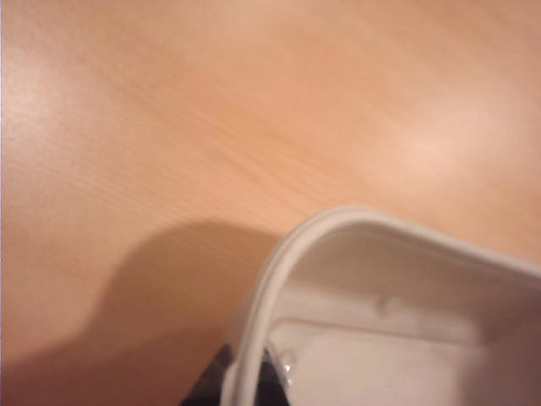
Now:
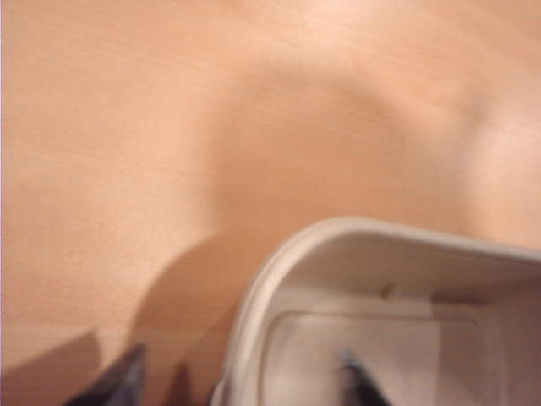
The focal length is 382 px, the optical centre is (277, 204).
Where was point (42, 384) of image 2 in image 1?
out of view
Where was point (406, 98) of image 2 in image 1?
out of view
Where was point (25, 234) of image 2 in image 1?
out of view
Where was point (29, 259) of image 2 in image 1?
out of view
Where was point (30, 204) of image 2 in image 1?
out of view
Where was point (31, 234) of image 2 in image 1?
out of view
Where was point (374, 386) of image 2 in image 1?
on the gripper
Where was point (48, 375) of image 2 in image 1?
out of view
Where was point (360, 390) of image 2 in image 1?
on the gripper
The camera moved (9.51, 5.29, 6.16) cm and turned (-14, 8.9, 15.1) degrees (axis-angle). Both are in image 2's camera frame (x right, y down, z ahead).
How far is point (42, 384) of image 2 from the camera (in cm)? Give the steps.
Match in image 1: out of view, so can't triangulate
Depth by eye ~ 12.4 cm
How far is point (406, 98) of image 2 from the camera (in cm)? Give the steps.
Match in image 1: out of view, so can't triangulate
Depth by eye ~ 21.0 cm
